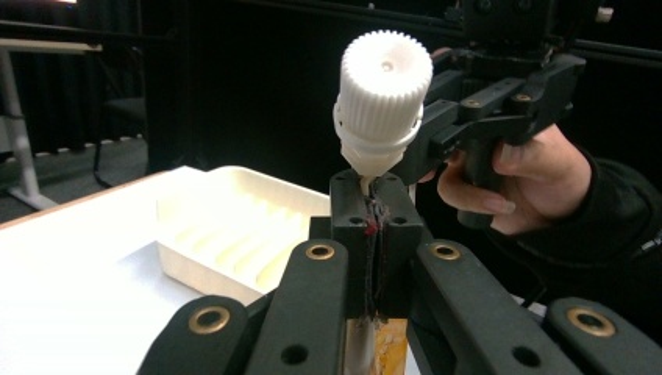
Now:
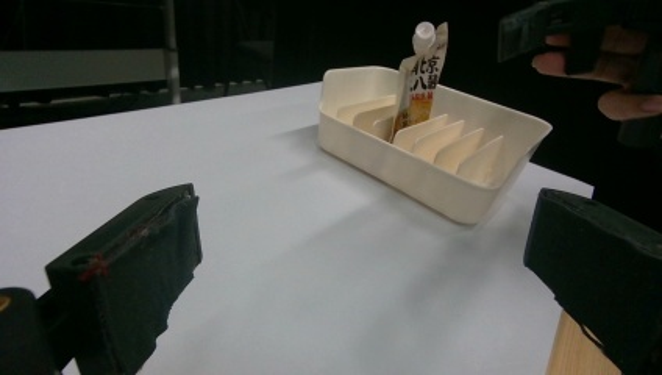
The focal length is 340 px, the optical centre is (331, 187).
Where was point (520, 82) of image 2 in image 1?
hidden
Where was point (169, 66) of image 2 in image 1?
[14, 135]
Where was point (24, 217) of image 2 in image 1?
out of view
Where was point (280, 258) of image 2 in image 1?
out of view
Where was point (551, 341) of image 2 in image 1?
out of view
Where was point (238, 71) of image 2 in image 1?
[113, 128]
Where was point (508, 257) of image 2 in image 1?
out of view
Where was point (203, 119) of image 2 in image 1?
[8, 258]
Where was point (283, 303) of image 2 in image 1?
out of view
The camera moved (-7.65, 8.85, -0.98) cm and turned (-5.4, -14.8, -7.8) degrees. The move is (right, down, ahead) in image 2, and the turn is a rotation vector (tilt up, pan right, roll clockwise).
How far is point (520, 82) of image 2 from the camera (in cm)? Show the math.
In image 1: hidden, so can't triangulate
Depth by eye ≈ 72.6 cm
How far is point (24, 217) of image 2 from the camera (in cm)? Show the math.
In image 1: out of view, so can't triangulate
Depth by eye ≈ 25.0 cm
